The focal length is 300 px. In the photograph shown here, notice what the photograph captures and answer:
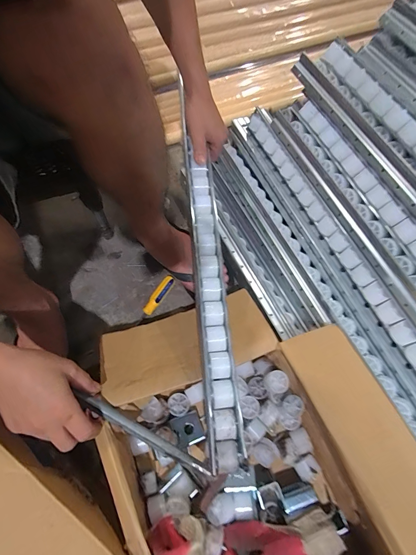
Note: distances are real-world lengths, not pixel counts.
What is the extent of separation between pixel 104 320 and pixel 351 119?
56.7 centimetres

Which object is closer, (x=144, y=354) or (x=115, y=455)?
(x=115, y=455)

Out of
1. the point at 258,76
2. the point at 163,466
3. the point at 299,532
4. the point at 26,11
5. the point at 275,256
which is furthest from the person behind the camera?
the point at 258,76

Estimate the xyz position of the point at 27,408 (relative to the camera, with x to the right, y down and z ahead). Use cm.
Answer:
(-19.3, 14.0, 32.2)

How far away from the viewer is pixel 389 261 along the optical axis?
46.9 centimetres

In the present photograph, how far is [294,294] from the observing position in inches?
22.02

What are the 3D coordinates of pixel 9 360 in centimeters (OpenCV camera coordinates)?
(-21.1, 8.8, 31.9)

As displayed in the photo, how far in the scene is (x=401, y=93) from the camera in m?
0.473

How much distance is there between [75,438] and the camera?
1.133ft

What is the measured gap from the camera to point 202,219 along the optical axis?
1.556ft

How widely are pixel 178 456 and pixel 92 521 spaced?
0.120 metres

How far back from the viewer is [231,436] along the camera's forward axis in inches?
14.67

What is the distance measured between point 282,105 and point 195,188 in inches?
20.06

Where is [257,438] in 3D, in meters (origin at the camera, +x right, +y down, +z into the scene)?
(0.077, 0.250, 0.468)

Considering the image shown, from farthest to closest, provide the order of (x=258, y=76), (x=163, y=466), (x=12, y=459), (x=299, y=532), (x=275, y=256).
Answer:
1. (x=258, y=76)
2. (x=275, y=256)
3. (x=163, y=466)
4. (x=299, y=532)
5. (x=12, y=459)

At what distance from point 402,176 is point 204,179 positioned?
0.305 meters

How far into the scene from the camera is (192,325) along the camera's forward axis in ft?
1.623

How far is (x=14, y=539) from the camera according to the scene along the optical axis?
1.057 feet

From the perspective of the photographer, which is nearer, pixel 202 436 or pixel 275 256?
pixel 202 436

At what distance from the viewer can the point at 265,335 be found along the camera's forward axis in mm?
457

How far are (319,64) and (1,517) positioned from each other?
2.714ft

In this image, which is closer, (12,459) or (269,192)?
(12,459)

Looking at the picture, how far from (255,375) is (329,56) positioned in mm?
590
